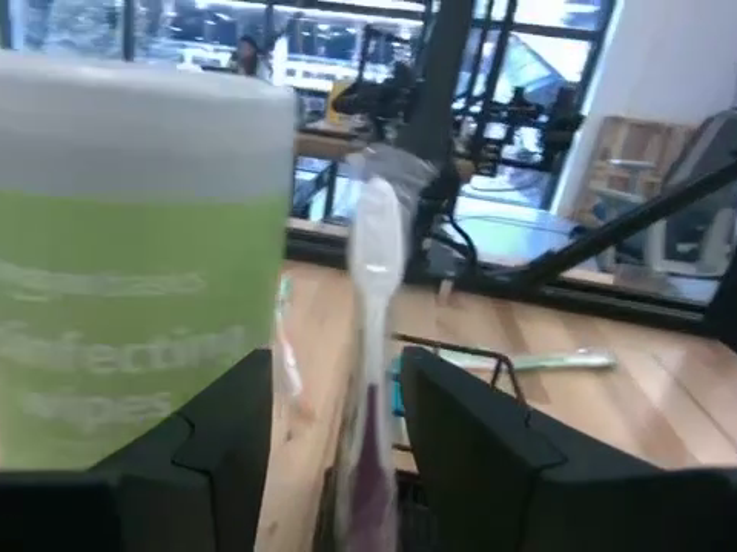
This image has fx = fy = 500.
Question: With respect to the gripper, is the toothbrush at pixel (376, 250) located on the left or on the right?
Answer: right

Question: With respect to the gripper, is the lime-green wipes canister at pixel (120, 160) located on the left or on the right?
Answer: left

Question: Need depth of the lime-green wipes canister from the camera. [inches] Number only.
Answer: 4.6

